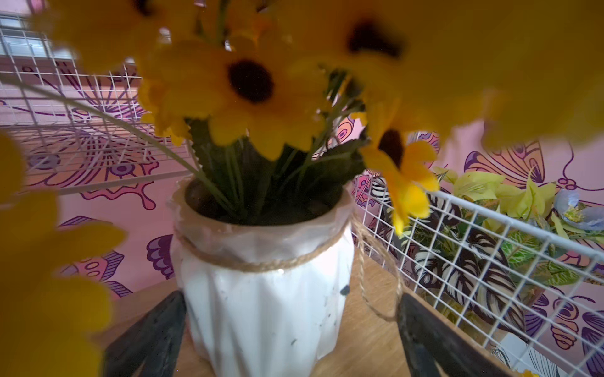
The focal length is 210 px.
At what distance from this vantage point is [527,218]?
29.5cm

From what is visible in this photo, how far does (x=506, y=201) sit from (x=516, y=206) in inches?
0.66

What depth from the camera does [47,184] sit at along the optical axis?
25.3 centimetres

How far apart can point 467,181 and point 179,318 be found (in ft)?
1.466

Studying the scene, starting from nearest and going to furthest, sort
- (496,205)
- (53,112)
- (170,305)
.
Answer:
(170,305), (53,112), (496,205)

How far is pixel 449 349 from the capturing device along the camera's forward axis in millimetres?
68

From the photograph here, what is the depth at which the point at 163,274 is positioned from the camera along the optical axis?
0.355 m

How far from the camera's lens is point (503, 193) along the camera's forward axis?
0.336m

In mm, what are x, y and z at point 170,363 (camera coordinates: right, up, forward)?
(-47, -65, 81)

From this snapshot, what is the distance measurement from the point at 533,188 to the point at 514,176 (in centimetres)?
8.4

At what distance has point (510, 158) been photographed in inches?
15.09

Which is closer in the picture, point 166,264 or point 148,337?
point 148,337

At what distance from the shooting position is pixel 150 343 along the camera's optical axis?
0.069 m

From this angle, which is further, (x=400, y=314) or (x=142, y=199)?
(x=142, y=199)

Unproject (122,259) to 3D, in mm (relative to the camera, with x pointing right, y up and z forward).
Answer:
(-253, -105, 315)

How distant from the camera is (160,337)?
0.244ft

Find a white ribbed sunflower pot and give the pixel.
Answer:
[261,310]

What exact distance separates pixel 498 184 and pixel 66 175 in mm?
618
